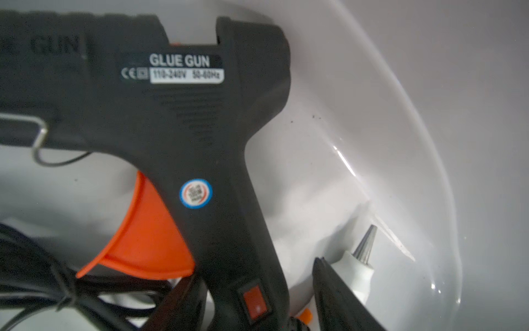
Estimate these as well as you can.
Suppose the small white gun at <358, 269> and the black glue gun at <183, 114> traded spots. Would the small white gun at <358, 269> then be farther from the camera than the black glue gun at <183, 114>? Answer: no
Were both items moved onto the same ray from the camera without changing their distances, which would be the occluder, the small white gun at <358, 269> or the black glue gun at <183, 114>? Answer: the black glue gun
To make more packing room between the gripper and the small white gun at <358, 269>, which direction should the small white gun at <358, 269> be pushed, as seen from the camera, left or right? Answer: right
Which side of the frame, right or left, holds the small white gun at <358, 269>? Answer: right
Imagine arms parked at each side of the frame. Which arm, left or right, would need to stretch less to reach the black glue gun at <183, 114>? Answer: left
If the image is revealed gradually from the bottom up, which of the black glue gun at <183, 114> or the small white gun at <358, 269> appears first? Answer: the small white gun
